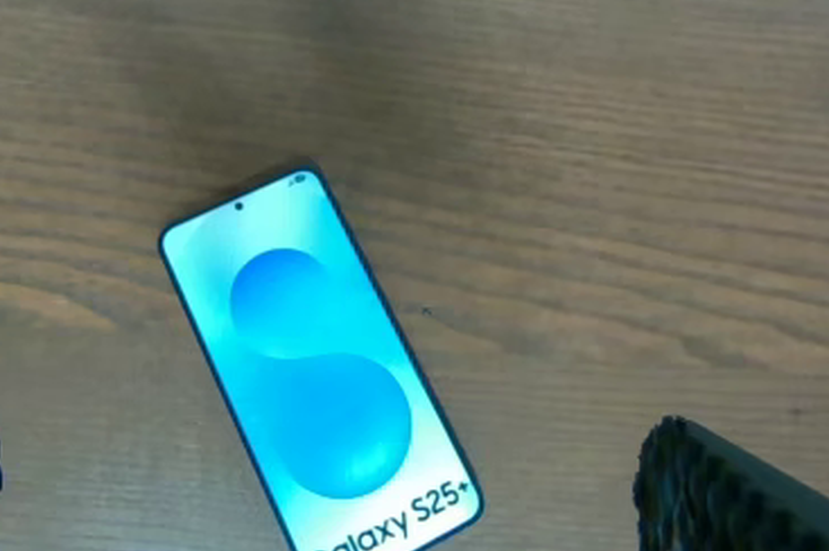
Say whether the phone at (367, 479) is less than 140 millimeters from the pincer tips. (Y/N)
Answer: N
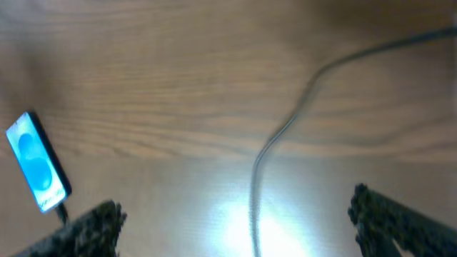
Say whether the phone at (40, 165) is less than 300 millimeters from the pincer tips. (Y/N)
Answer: N
